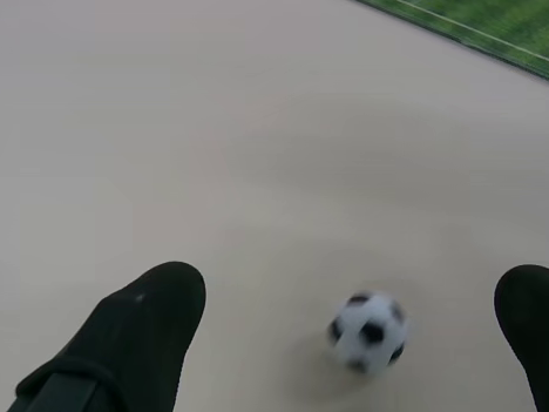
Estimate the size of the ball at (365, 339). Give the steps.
Physical size ≈ 2.2 cm
Edge pixels: (347, 365), (394, 299)
Apparent size = √((394 - 347)² + (365 - 299)²) = 81 px
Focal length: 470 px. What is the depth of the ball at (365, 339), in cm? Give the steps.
Depth = focal length × physical size / apparent size = 470 × 2.2 / 81 = 12.8 cm
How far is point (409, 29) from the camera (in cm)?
25.4
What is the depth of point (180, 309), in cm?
9.1
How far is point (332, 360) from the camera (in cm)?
12.9
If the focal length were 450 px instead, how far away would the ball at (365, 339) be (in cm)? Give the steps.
Depth = focal length × physical size / apparent size = 450 × 2.2 / 81 = 12.2 cm
